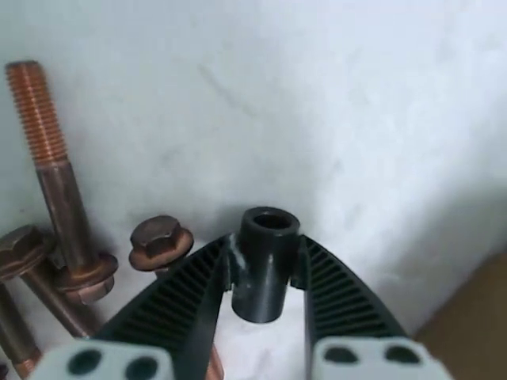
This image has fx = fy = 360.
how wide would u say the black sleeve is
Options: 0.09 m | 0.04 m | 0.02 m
0.02 m

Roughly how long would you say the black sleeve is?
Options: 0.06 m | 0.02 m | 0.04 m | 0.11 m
0.04 m

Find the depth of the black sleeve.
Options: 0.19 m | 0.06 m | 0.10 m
0.10 m

